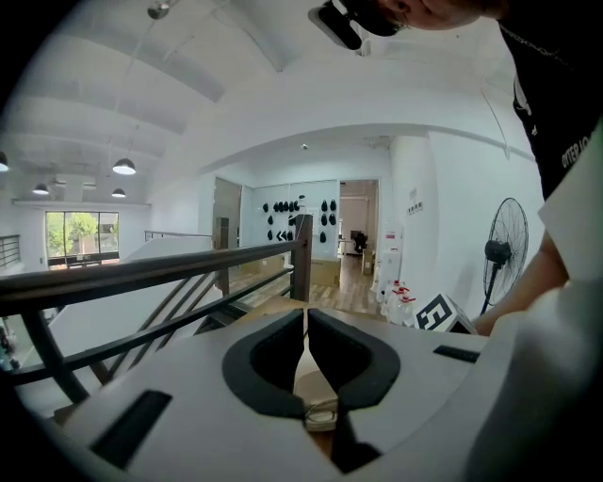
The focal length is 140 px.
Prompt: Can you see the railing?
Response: Yep

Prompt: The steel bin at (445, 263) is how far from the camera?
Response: Not in the image

